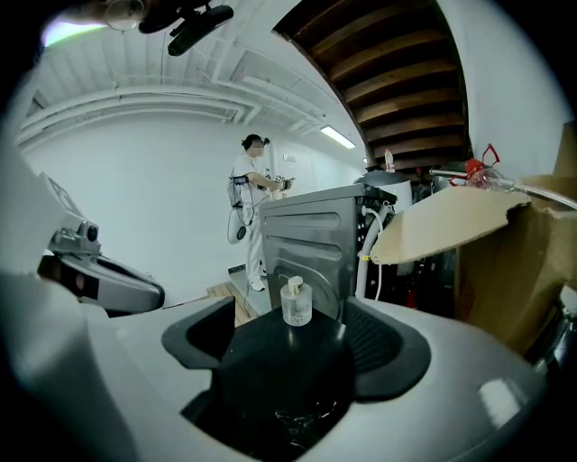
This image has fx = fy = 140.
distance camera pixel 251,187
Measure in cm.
132 cm
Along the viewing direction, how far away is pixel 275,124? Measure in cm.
217 cm
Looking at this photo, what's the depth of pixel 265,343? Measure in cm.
22 cm
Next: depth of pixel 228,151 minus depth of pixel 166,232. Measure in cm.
39 cm
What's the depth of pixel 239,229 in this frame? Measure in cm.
152 cm
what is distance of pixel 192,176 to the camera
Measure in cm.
149 cm
